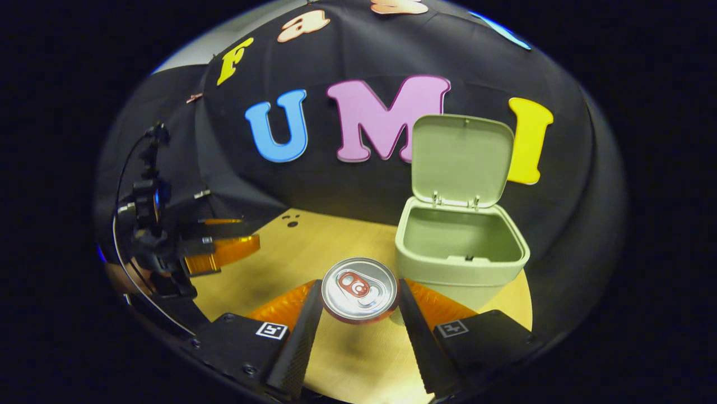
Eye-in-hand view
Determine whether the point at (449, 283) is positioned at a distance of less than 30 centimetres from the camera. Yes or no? Yes
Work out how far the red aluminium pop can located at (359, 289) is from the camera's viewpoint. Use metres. 0.112 metres
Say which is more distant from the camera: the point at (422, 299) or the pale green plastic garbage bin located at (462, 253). The pale green plastic garbage bin located at (462, 253)
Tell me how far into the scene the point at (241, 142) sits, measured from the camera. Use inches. 25.2 inches
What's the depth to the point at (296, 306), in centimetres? 9.5 centimetres
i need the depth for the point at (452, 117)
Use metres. 0.231 metres
